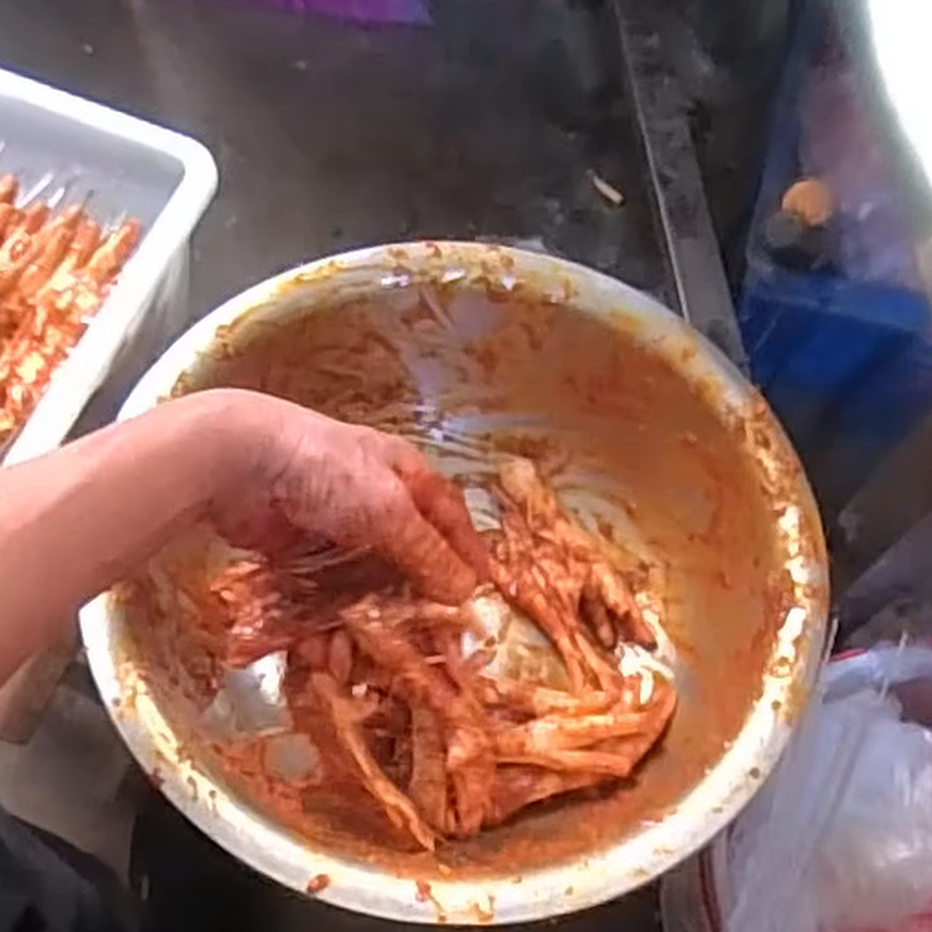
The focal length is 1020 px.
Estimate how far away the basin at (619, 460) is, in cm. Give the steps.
Opposite edges: (79, 619), (828, 619)
Physical size ≈ 36.0 cm
Size in the image = 828 - 79 = 749 px
Distance = focal length * physical size / size in the image = 1020 * 36.0 / 749 = 49.0 cm
